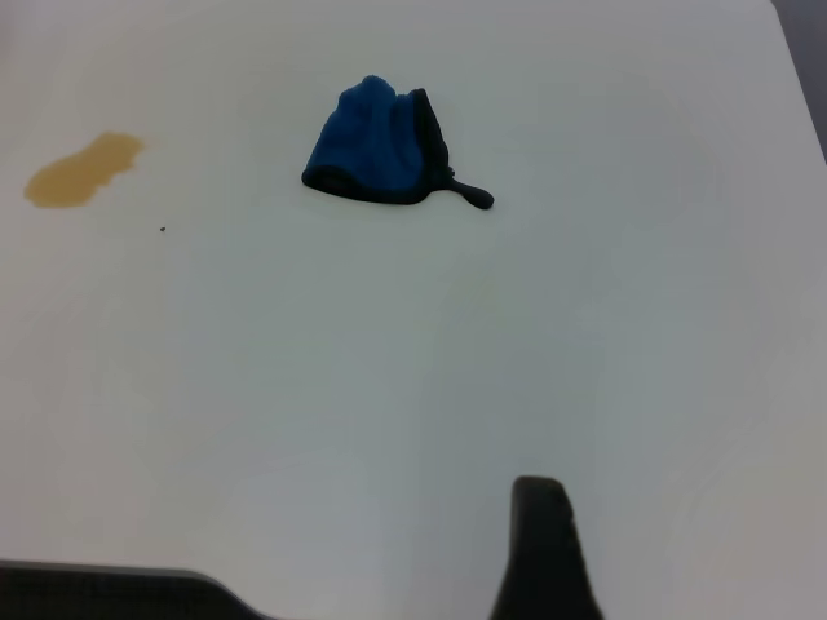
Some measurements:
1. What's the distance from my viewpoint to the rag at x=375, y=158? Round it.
About 0.62 meters.
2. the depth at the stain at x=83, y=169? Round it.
About 0.62 meters.
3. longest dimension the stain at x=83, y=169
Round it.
About 0.10 meters.
